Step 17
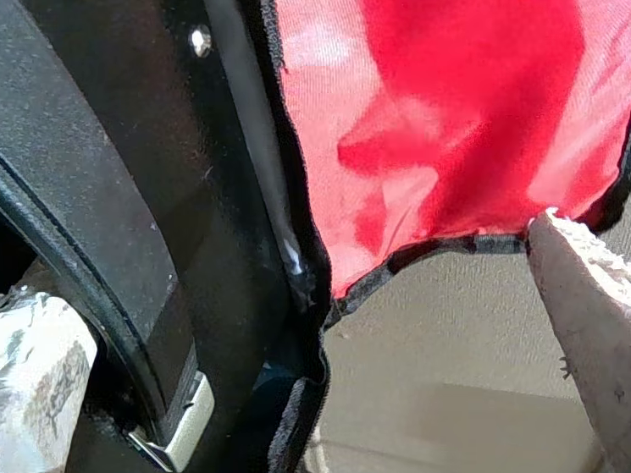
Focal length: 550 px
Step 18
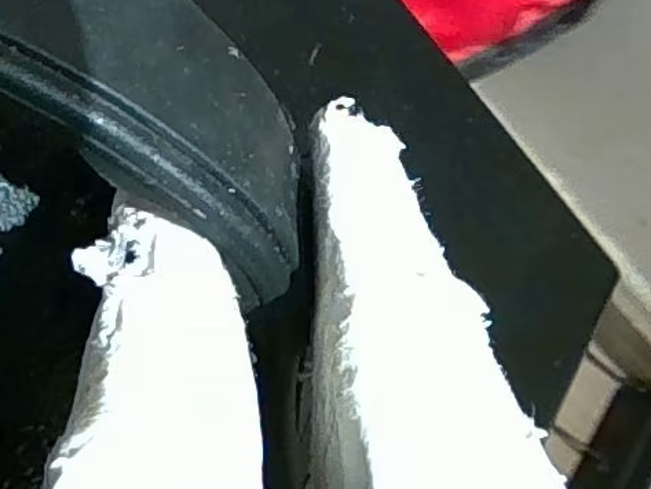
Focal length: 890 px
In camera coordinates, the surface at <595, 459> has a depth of 69.8 cm.
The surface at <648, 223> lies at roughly 50.9 cm from the camera.
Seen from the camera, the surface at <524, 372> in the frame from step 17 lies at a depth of 42.8 cm.
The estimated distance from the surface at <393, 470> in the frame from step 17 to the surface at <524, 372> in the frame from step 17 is 25.7 cm.
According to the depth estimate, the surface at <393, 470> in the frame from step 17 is 61.5 cm from the camera.
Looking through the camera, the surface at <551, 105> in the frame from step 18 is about 45.7 cm away.
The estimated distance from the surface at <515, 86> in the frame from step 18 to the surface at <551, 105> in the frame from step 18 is 2.0 cm.
